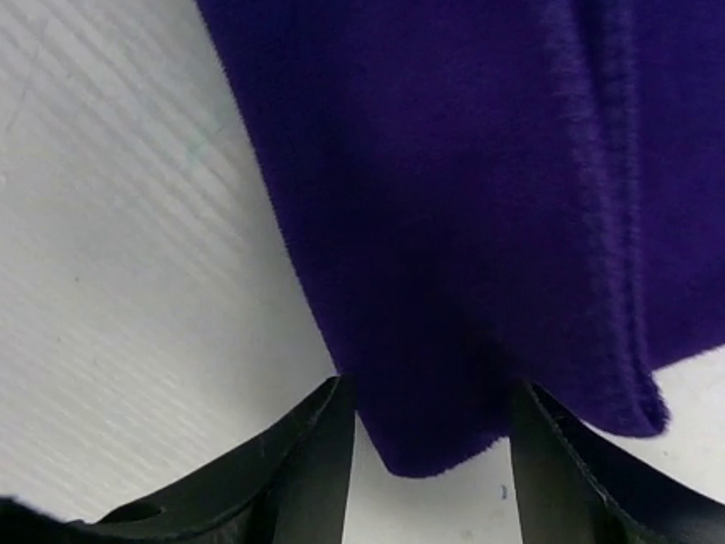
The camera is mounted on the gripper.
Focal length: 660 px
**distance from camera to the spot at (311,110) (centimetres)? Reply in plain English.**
From the viewpoint of this photo, the spot at (311,110) is 14.2 centimetres away.

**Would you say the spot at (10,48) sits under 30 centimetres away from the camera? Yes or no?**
Yes

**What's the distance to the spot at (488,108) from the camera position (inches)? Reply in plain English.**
The camera sees the spot at (488,108) at a depth of 5.5 inches.

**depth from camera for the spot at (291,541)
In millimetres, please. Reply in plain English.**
From where the picture was taken, the spot at (291,541) is about 85 millimetres away.

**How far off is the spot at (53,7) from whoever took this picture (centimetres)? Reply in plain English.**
Along the camera's viewing axis, the spot at (53,7) is 13.8 centimetres out.

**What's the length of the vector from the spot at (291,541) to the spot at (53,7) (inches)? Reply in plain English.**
The spot at (53,7) lies at a distance from the spot at (291,541) of about 4.5 inches.

